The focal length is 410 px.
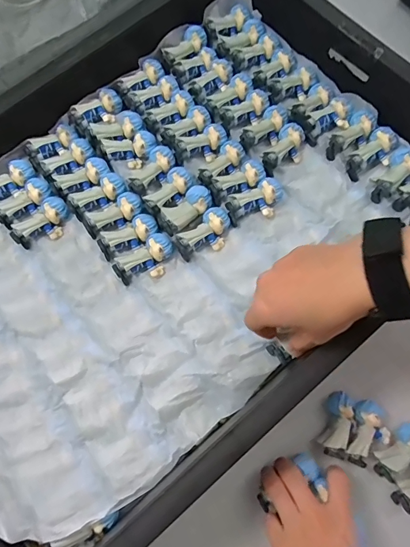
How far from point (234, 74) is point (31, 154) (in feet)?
0.81

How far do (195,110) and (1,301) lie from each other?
0.28 metres

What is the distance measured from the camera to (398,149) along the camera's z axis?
42.6 centimetres

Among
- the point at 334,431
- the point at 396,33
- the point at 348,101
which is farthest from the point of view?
the point at 396,33

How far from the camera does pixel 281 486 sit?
355 millimetres

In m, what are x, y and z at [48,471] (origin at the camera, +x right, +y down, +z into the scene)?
(-0.136, 0.172, 0.352)

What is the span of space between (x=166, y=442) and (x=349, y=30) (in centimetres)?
44.2

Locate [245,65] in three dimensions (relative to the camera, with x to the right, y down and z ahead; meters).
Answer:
(0.047, -0.240, 0.467)

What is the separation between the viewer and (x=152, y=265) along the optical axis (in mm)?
400

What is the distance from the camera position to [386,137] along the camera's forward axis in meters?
0.43

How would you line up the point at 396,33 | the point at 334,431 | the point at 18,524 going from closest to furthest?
1. the point at 18,524
2. the point at 334,431
3. the point at 396,33

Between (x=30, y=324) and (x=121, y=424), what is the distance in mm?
134

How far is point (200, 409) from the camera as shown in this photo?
0.38 meters

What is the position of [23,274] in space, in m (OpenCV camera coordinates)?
(-0.186, 0.001, 0.416)

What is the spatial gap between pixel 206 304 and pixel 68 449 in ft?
0.59

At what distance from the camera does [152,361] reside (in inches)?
15.11

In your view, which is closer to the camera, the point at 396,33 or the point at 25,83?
the point at 25,83

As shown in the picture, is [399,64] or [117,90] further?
[117,90]

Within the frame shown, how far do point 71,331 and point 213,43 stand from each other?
37.2 centimetres

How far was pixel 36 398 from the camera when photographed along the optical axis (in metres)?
0.38

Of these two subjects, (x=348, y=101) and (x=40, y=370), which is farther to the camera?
(x=348, y=101)

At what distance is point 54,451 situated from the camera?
14.25 inches

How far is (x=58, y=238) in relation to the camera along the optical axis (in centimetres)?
42.8
